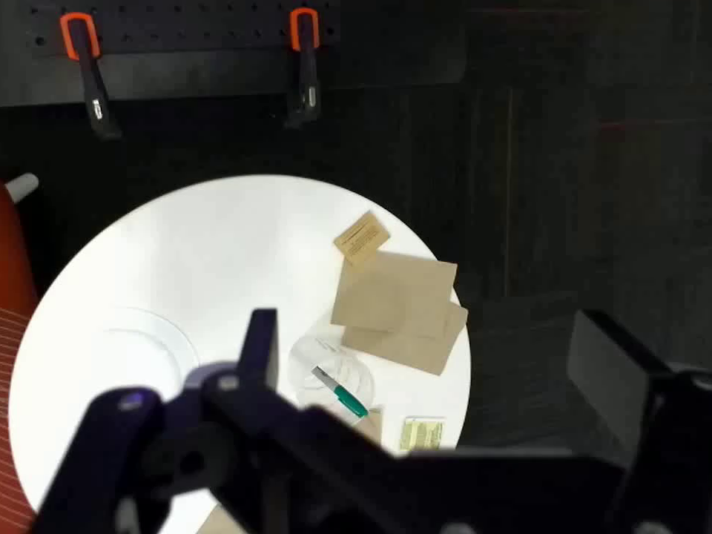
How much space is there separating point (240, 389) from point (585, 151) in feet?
5.981

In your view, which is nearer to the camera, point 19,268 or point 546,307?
point 19,268

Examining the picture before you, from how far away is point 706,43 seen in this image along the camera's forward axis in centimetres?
180.2

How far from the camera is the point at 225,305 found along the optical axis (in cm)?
66.6

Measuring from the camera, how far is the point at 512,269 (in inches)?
68.42

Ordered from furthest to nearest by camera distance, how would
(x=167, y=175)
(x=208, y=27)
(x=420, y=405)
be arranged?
(x=167, y=175) → (x=420, y=405) → (x=208, y=27)

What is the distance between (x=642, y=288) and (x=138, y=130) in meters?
1.699

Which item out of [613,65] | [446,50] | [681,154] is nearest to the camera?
[446,50]

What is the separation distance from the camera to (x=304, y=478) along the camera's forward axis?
0.281 ft

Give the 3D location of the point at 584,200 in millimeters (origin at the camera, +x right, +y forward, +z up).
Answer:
(722, 1778, 210)

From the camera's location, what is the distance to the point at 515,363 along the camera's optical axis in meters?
1.823

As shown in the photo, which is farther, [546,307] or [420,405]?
[546,307]

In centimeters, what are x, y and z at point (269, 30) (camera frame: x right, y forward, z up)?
(-9.8, 61.0, 26.8)

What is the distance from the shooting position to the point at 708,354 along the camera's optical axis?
2.140 meters

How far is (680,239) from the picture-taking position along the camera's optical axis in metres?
1.956

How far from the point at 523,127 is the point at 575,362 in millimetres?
1603

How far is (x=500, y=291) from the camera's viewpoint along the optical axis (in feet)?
5.709

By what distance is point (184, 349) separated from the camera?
658mm

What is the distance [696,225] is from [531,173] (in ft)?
2.360

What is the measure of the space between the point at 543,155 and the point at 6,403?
4.963ft

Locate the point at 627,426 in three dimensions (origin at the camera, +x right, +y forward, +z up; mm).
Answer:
(65, 136, -38)

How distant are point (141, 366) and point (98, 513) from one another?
61.3 centimetres
